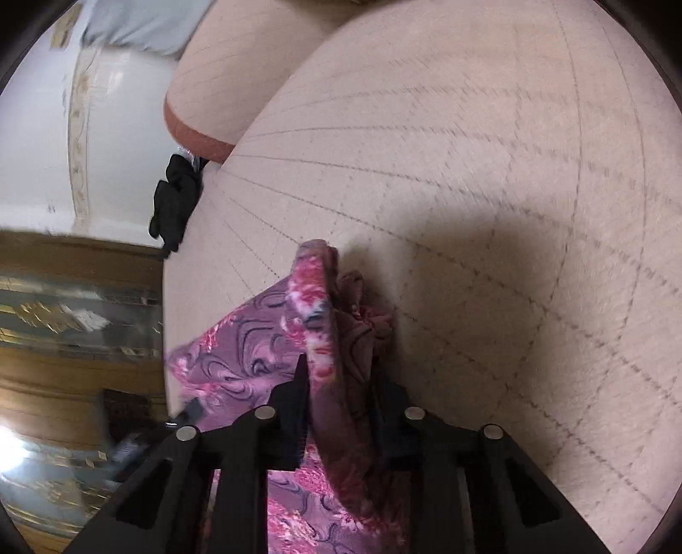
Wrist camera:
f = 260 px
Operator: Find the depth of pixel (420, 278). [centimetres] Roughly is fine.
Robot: 11 cm.
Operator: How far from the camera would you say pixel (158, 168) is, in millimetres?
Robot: 731 mm.
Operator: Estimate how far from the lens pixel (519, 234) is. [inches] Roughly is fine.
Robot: 3 in.
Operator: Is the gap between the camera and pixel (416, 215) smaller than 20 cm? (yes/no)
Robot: Yes.
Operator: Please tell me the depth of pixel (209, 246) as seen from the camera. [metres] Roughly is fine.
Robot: 0.39 m.
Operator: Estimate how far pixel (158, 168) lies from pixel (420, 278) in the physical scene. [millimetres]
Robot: 1032 mm.
